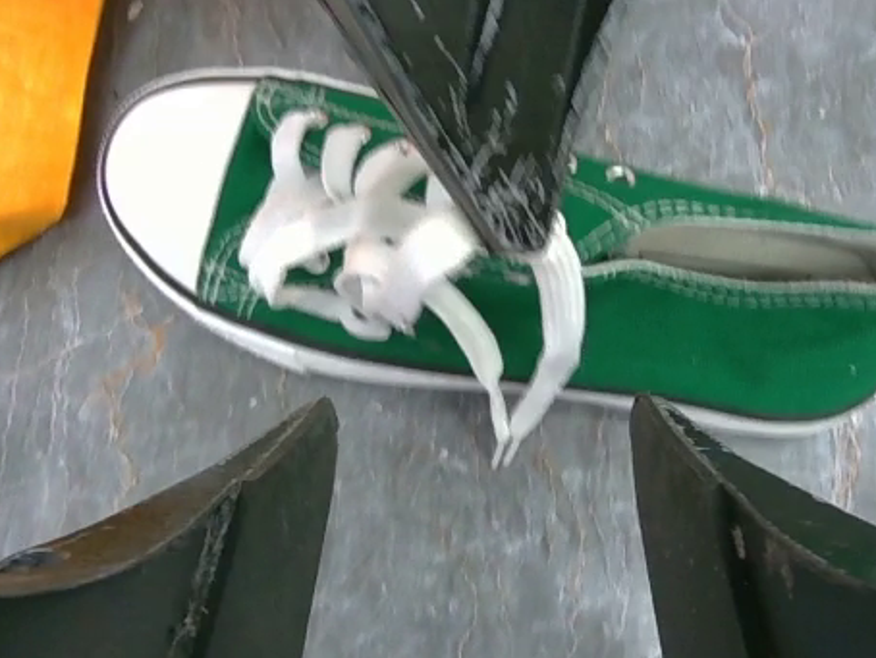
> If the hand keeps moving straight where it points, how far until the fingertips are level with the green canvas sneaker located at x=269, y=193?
Approximately 9.4 cm.
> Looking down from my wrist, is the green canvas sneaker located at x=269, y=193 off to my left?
Yes
